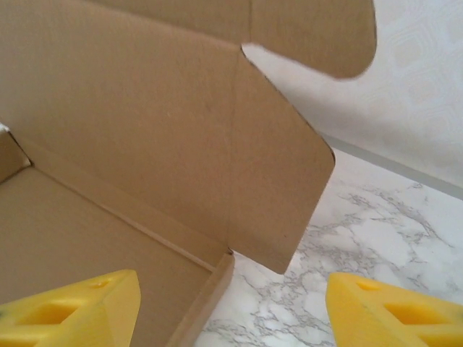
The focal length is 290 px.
Pulling the brown lid at pixel (158, 110) to centre it in the picture: is the trailing edge its left or right side?
left

Would tapping the box at pixel (158, 158) from the left move it closer to the middle of the image?
yes

To move the box at pixel (158, 158) toward the middle of the image, do I slide it right or left?
right

